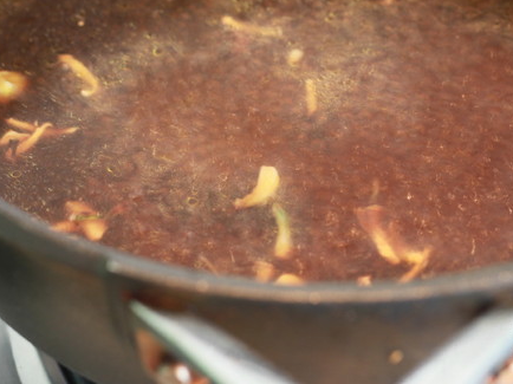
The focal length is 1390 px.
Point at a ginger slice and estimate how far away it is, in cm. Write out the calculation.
Pixel: (251, 27)
Opposite edges: (220, 20), (281, 34)
Span in pixels = sqrt((281 - 220)^2 + (34 - 20)^2) = 63 px
True span: about 2.2 cm
Depth = focal length * true span / span in pixels = 1390 * 2.2 / 63 = 48.5 cm
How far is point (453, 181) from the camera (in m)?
0.427
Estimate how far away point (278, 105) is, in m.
0.453
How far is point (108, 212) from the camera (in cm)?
42.0
